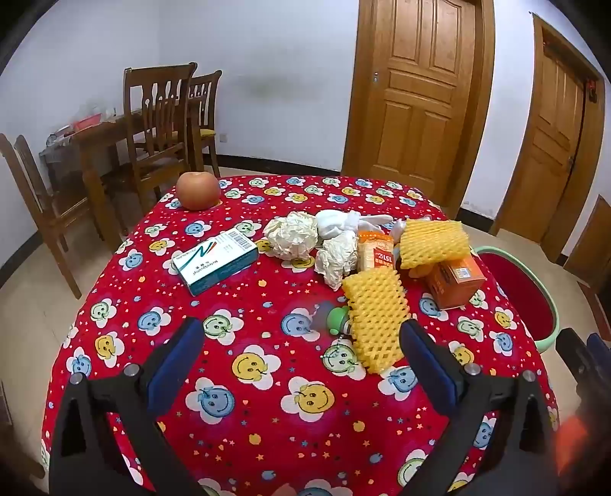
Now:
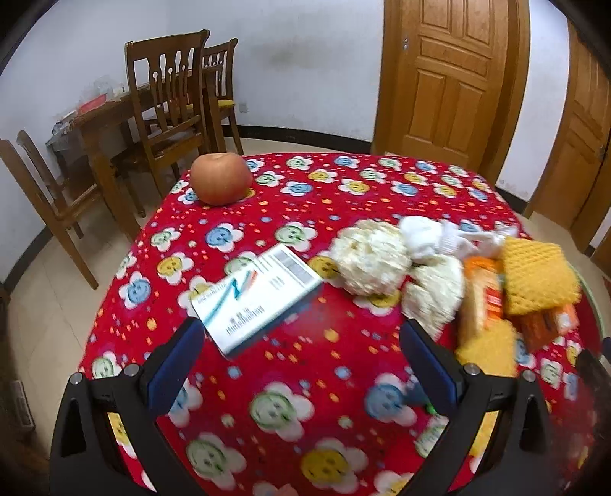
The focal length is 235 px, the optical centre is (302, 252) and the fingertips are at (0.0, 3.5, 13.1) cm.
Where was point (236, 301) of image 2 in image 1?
[201, 258]
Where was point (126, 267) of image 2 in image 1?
[125, 246]
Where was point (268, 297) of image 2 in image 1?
[221, 256]
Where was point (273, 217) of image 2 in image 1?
[233, 217]
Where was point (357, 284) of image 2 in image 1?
[279, 248]
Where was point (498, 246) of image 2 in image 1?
[403, 229]
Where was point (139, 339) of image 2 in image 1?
[131, 290]
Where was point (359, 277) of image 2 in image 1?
[280, 243]
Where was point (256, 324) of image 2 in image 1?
[212, 269]
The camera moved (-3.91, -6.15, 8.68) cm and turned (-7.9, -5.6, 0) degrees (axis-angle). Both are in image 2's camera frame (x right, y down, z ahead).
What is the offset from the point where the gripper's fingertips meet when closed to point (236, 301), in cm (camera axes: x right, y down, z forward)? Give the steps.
Same point in image 1: (201, 258)
Lens distortion: small
With the camera's turn undone = (201, 258) rotated by (7.9, 5.6, 0) degrees = (227, 226)
Parallax in y = 226 - 301 = -75 px
Pixels from centre = 226 - 252 = -26 px
Depth = (focal length · move down - pixels from centre · move ahead) / parallax = (235 · (-6.15) - (-26) · 8.68) / (-75) = (-1445.25 - (-225.68)) / (-75) = -1219.57 / (-75) = 16.3 cm
Right of the camera ≈ -4.8 cm
Down from the camera ≈ 3.5 cm
From the fingertips = (right, down, depth) - fingertips = (-4.8, 3.5, 16.3) - (0.0, 3.5, 13.1) = (-4.8, 0.0, 3.2) cm
Would the fingertips close on that exact spot? no
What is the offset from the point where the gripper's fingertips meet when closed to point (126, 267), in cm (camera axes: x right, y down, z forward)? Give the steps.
Same point in image 1: (125, 246)
Lens distortion: too large to triangulate
Depth ≈ 19.8 cm
Right of the camera ≈ -18.7 cm
Down from the camera ≈ 1.6 cm
From the fingertips = (right, down, depth) - fingertips = (-18.7, 1.6, 19.8) - (0.0, 3.5, 13.1) = (-18.7, -1.9, 6.7) cm
Would the fingertips close on that exact spot? no
